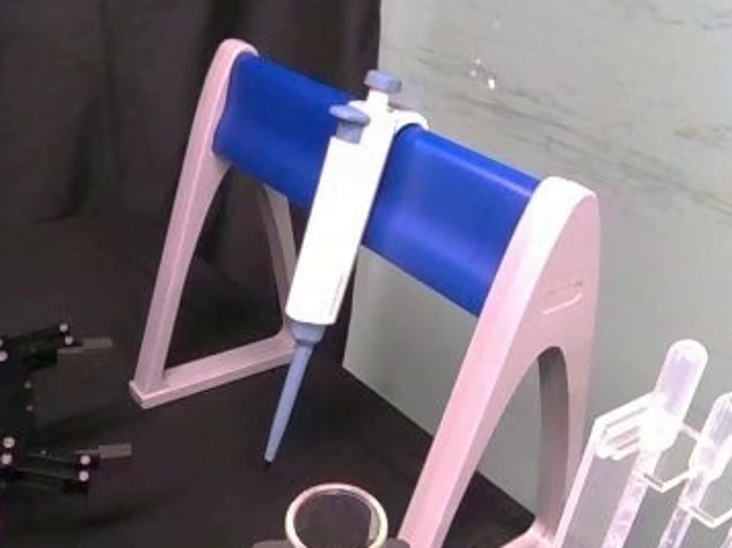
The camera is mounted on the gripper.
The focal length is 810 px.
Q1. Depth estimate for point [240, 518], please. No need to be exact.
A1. About 53 cm from the camera.

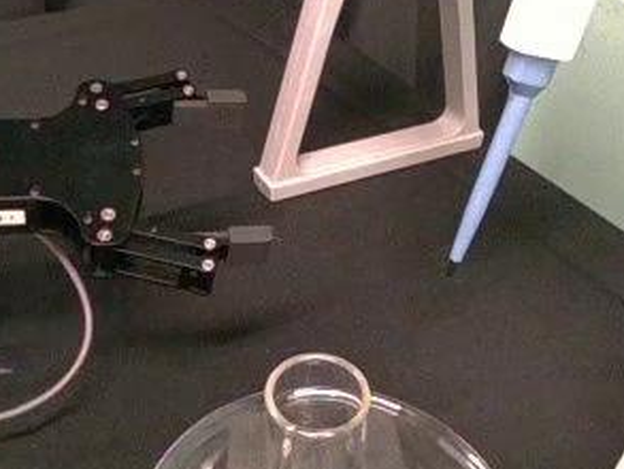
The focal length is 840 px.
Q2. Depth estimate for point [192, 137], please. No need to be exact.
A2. About 58 cm from the camera.

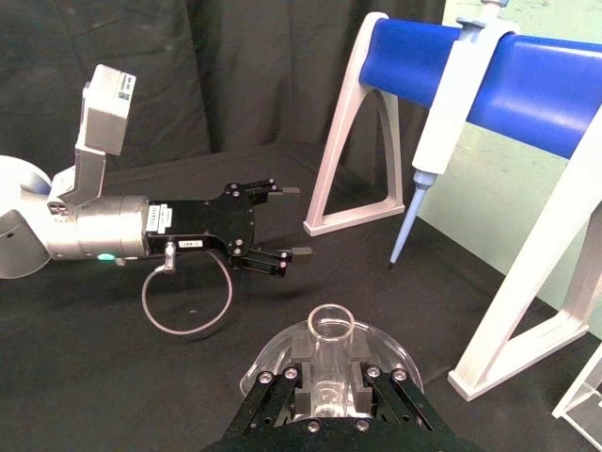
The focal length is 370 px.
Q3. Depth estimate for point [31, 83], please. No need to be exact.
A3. About 59 cm from the camera.

